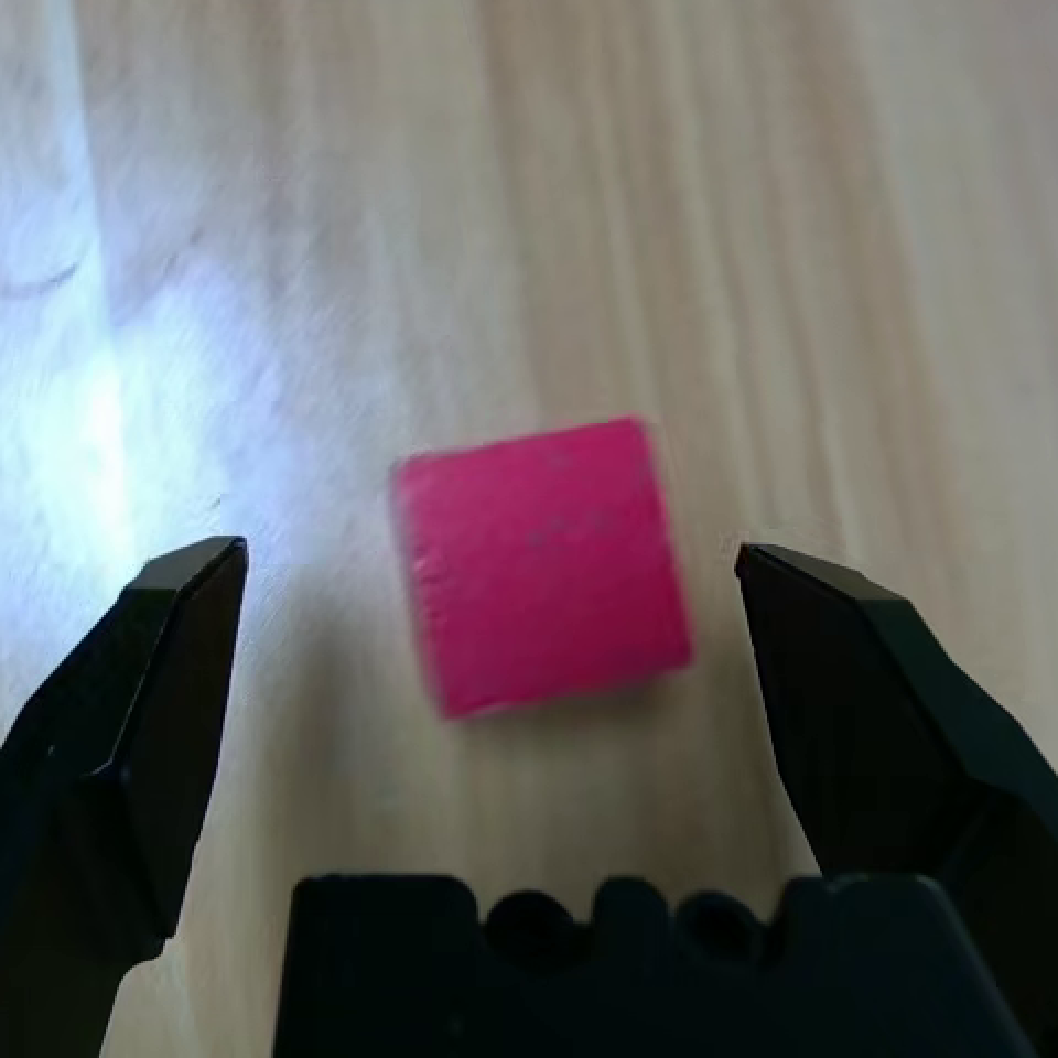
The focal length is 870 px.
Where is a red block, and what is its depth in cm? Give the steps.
Pixel: (547, 589)
Edges: (413, 591), (669, 542)
Size in pixels = sqrt((669 - 413)^2 + (591 - 542)^2) = 261 px
True size ≈ 3.7 cm
Distance = focal length * true size / size in pixels = 870 * 3.7 / 261 = 12.3 cm
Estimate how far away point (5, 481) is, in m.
0.16
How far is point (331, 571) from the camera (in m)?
0.16
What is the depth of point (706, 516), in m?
0.16
